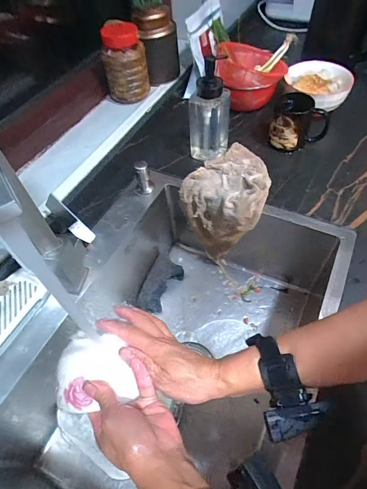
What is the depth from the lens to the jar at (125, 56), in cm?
74.2
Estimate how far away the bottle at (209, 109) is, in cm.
64.9
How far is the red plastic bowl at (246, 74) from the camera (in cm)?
78.9
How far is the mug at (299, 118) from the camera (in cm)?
68.5
